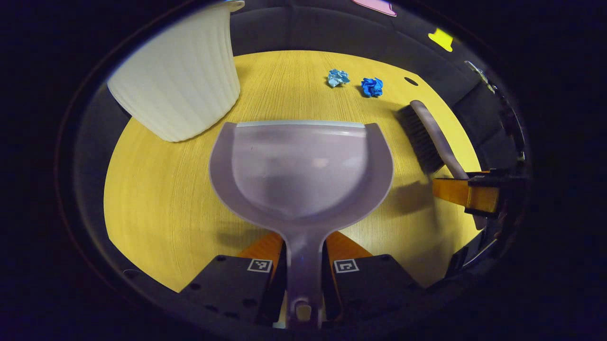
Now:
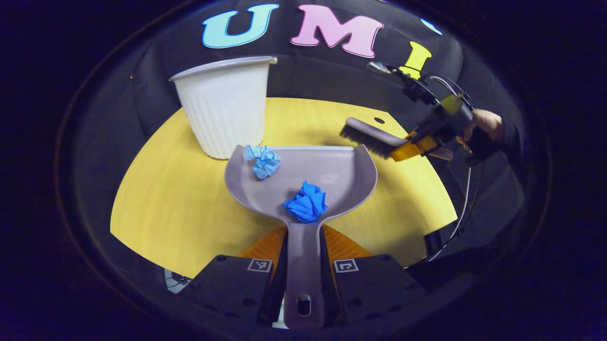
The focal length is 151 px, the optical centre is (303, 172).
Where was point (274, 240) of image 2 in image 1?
on the gripper
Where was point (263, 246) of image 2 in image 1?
on the gripper
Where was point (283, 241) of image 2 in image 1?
on the gripper
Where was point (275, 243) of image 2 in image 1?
on the gripper
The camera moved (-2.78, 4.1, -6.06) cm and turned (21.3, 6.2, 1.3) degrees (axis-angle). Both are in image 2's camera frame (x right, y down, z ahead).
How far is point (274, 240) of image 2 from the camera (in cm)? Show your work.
Same point in image 1: it moves with the camera, so can't triangulate
Depth by eye ≈ 10.3 cm
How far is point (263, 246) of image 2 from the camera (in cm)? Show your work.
Same point in image 1: it moves with the camera, so can't triangulate
Depth by eye ≈ 9.4 cm
